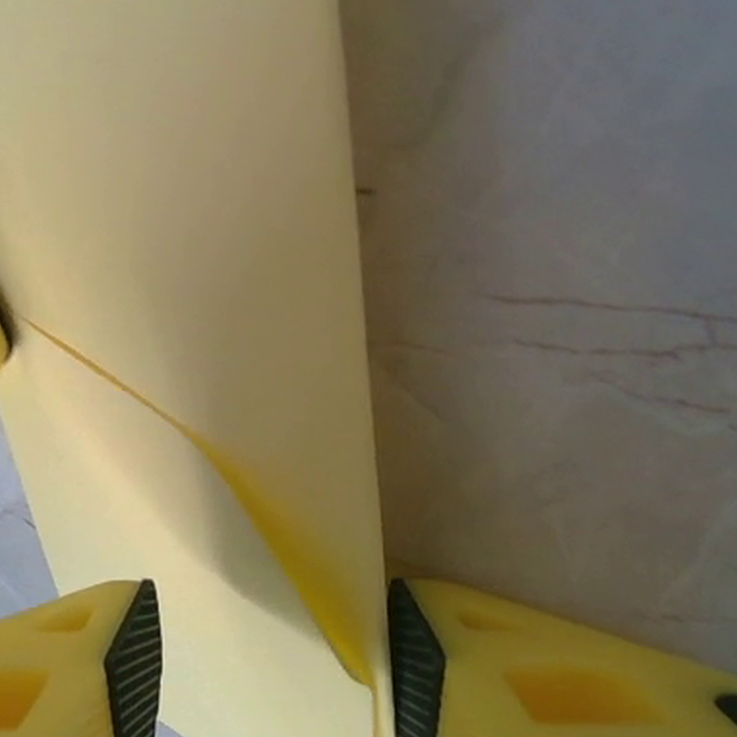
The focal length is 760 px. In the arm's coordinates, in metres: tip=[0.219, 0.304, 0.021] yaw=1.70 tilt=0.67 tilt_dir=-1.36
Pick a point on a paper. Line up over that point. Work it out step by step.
Paper: pixel (107, 39)
Spot straight below the gripper: (319, 568)
Gap right in the picture ≈ -0.030 m
Gap up in the picture ≈ 0.063 m
Picture right, in the arm's axes = (cos(yaw), sin(yaw)) = (cos(1.70), sin(1.70)) = (-0.129, 0.992)
Picture up, in the arm's axes = (-sin(yaw), cos(yaw)) = (-0.992, -0.129)
Move = gap right * picture right + gap up * picture up = -0.030 * (-0.129, 0.992) + 0.063 * (-0.992, -0.129) = (-0.059, -0.038) m
New position = tip + move = (0.219, 0.304) + (-0.059, -0.038) = (0.160, 0.266) m
Distance to move = sqrt((-0.059)^2 + (-0.038)^2) = 0.070 m
Lined up already (within 0.02 m)? 0.070 >= 0.02, so no
